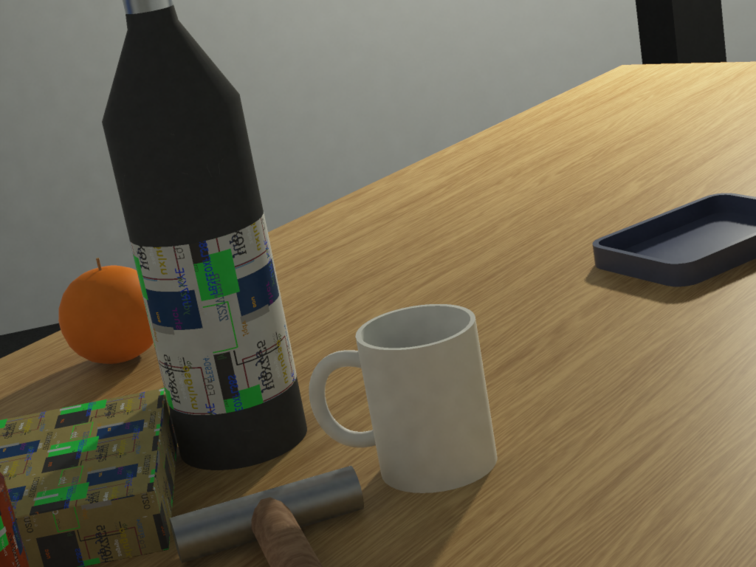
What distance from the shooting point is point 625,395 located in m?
0.923

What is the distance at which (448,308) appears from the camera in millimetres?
867

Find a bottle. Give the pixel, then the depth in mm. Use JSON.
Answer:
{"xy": [201, 246], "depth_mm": 870}

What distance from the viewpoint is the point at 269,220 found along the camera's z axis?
391.5 cm

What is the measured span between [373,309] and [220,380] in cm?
28.9

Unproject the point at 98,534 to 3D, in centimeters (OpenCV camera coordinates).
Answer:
(-16.3, 14.6, 81.8)

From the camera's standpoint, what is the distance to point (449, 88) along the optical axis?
3885 mm

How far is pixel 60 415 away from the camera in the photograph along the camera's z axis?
94.9cm

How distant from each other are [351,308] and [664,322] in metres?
0.274

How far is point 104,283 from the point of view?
3.656 ft

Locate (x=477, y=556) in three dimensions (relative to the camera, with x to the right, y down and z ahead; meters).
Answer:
(0.054, 0.147, 0.760)

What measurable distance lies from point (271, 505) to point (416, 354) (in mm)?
120

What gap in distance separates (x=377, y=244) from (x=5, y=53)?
2.593 meters

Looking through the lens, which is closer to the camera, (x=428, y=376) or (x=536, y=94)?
(x=428, y=376)

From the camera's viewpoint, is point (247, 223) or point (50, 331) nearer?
point (247, 223)

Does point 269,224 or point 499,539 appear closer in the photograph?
point 499,539

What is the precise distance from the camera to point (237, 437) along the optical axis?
91.0cm

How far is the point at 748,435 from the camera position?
0.840 m

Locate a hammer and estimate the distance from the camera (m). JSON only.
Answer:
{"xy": [270, 519], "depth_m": 0.786}
